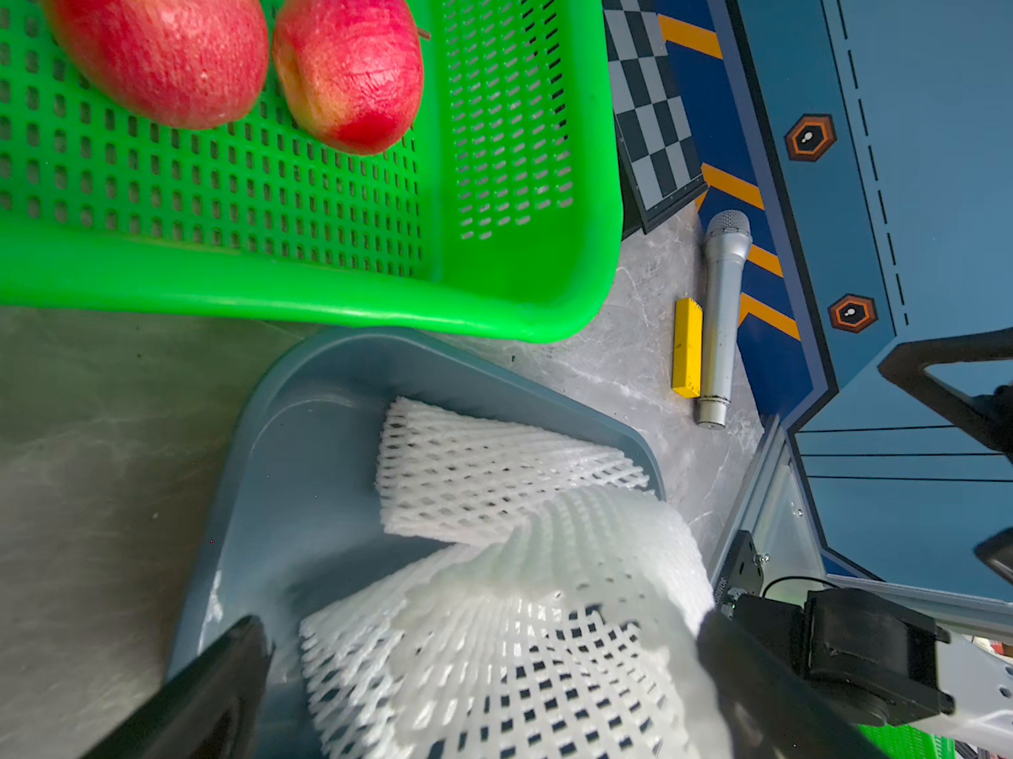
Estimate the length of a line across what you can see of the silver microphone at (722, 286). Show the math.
Physical span: about 22.9 cm
Opposite edges: (703, 426), (733, 210)
Span in the image = sqrt((733 - 703)^2 + (426 - 210)^2) = 218 px
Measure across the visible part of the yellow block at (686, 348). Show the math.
Physical span: about 9.5 cm
Opposite edges: (685, 397), (688, 298)
Span in the image = sqrt((688 - 685)^2 + (397 - 298)^2) = 99 px
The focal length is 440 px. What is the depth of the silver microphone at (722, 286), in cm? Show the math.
Depth = focal length * physical span / span in the image = 440 * 22.9 / 218 = 46.2 cm
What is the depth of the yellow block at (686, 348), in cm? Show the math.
Depth = focal length * physical span / span in the image = 440 * 9.5 / 99 = 42.2 cm
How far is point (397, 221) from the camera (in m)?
0.238
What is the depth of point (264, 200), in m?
0.192
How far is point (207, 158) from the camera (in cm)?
17.8
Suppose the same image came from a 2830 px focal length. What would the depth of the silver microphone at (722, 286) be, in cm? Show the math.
Depth = focal length * physical span / span in the image = 2830 * 22.9 / 218 = 297.3 cm
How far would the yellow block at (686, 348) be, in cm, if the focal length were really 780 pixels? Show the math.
Depth = focal length * physical span / span in the image = 780 * 9.5 / 99 = 74.8 cm
